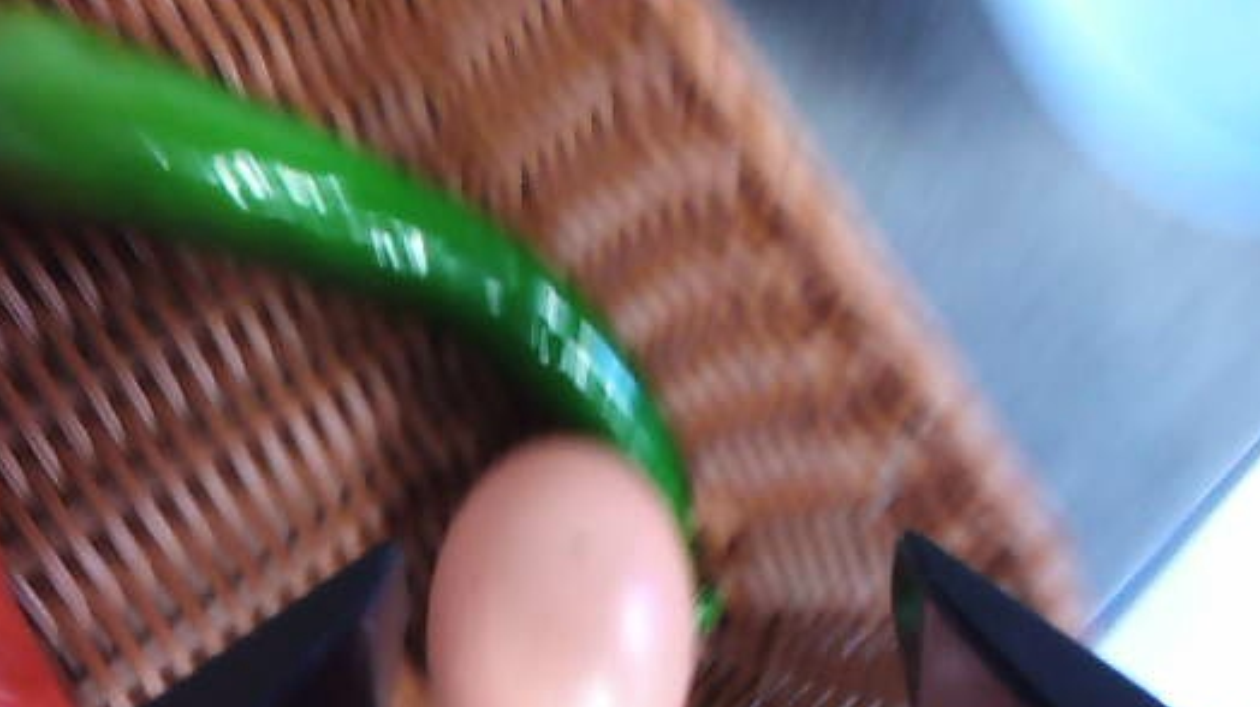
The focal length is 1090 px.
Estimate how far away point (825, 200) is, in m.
0.19
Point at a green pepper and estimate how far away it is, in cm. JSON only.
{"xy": [325, 210], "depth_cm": 17.4}
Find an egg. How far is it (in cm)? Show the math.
Position in the image: (566, 626)
Opposite edges: (426, 631), (698, 631)
Apparent span = 698 - 426 = 272 px
Physical span ≈ 4.4 cm
Depth = focal length × physical span / apparent span = 1090 × 4.4 / 272 = 17.6 cm
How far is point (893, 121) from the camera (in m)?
0.28
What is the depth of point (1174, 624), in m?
0.30
